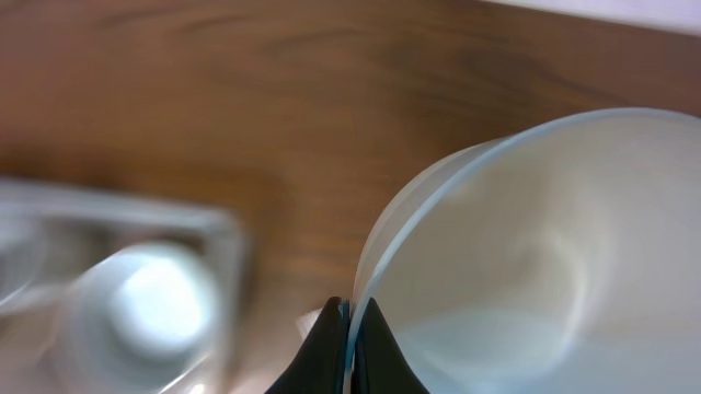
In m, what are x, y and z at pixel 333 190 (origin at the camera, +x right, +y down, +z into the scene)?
(-0.015, -0.005, 0.379)

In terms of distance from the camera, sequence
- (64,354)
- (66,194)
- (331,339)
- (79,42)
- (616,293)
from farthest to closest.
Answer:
(79,42) → (66,194) → (64,354) → (616,293) → (331,339)

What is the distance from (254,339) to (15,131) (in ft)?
1.14

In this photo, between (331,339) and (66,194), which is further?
(66,194)

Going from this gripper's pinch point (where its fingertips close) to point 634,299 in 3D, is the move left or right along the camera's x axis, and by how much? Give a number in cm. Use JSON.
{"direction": "right", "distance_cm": 10.2}

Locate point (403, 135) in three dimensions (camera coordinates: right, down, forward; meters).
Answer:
(0.062, -0.066, 0.391)

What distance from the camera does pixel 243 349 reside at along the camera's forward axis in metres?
0.35

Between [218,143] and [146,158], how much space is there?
7.9 centimetres

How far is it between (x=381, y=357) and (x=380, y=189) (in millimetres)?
321

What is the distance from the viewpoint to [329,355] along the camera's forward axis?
0.06 m

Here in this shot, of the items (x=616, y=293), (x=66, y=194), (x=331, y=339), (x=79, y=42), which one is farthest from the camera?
(x=79, y=42)

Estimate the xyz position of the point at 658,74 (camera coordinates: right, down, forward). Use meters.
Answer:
(0.362, -0.140, 0.409)

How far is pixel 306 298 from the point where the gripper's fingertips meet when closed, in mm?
276

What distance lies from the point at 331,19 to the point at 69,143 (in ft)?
1.06

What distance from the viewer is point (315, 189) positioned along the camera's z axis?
0.38 m

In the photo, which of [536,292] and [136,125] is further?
[136,125]

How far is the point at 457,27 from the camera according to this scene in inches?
16.34

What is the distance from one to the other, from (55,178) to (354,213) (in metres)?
0.32

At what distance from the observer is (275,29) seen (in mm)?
411

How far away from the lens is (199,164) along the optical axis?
0.38 metres

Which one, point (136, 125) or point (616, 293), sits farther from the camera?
point (136, 125)

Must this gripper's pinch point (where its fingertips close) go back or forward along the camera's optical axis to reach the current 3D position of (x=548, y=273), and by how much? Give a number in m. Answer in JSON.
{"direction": "forward", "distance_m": 0.035}

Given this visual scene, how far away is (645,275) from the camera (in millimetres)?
122

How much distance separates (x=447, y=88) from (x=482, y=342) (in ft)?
1.08

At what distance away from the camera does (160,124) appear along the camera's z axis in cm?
38.9

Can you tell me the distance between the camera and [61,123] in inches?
15.27

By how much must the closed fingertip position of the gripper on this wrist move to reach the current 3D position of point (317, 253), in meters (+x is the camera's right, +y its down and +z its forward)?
(-0.031, 0.025, 0.272)
